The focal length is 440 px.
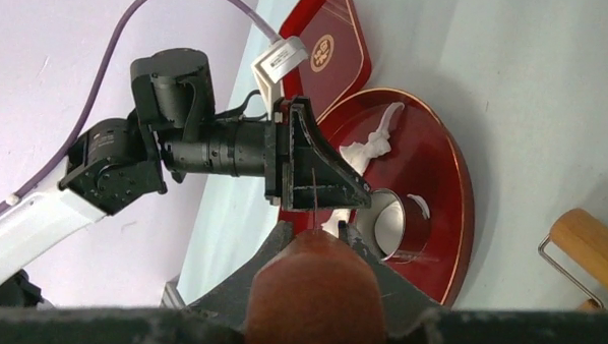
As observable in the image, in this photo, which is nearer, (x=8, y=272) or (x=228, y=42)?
(x=8, y=272)

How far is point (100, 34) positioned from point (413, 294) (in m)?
0.890

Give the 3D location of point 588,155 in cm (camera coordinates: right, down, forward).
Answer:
(20.3, -1.2, 30.3)

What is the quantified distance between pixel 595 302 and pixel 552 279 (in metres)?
0.041

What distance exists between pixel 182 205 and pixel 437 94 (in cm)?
69.4

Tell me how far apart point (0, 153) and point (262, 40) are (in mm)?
518

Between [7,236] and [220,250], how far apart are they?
0.413 meters

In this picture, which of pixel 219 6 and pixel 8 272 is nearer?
pixel 8 272

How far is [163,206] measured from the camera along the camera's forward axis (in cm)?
96.2

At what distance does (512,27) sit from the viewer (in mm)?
379

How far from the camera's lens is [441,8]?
0.459m

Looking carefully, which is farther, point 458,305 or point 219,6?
point 219,6

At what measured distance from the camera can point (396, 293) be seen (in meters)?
0.085

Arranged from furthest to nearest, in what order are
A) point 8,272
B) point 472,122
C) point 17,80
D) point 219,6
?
point 219,6 → point 17,80 → point 8,272 → point 472,122

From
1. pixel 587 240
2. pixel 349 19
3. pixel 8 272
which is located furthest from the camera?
pixel 349 19

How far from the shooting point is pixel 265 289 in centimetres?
7.0

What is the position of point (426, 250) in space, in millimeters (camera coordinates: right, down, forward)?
(114, 73, 402)

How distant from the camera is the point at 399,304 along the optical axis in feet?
0.260

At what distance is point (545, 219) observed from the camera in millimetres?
320

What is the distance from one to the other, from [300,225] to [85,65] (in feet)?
1.784

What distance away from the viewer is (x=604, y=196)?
0.946ft

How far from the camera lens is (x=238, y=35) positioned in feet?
3.121

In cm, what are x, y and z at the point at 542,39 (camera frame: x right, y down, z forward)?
(19.7, -10.9, 35.3)
